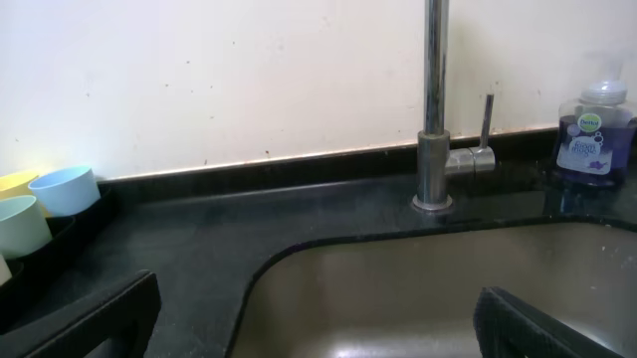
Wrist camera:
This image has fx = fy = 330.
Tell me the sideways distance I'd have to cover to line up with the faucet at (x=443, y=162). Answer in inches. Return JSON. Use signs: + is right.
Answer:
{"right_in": 5.8}
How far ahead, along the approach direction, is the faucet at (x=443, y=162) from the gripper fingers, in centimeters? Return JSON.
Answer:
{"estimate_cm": 29.5}
